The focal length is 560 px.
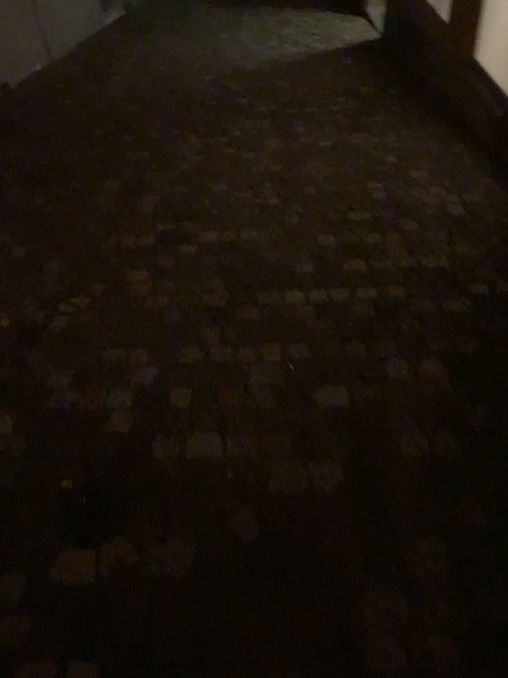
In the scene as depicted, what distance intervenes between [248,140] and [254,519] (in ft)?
8.72

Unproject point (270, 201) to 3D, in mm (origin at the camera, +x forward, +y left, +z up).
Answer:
(2723, -83, 636)

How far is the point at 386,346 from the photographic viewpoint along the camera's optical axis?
5.87 feet

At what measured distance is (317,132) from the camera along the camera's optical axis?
347 centimetres

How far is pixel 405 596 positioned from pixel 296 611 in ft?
0.75

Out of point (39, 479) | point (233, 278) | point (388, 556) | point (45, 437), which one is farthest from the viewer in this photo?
point (233, 278)

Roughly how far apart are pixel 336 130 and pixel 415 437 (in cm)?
253

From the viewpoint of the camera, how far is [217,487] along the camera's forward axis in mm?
1419

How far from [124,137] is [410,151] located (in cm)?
180

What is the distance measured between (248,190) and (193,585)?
6.77 feet

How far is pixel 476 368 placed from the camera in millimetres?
1688

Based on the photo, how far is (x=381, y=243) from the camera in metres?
2.29

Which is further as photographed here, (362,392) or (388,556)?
(362,392)

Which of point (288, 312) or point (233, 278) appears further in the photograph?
point (233, 278)

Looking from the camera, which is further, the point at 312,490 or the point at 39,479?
the point at 39,479

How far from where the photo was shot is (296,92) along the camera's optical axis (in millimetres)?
4301

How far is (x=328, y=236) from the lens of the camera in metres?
2.38

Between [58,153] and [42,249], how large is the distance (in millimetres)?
1194

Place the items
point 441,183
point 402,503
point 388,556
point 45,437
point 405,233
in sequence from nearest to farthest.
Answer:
point 388,556, point 402,503, point 45,437, point 405,233, point 441,183

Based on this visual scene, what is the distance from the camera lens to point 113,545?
4.31 feet

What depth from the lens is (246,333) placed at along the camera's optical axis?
1905 mm

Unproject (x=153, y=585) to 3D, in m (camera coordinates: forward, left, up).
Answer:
(1.22, 0.22, -0.55)

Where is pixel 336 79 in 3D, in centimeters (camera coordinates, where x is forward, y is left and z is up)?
(463, -69, 209)
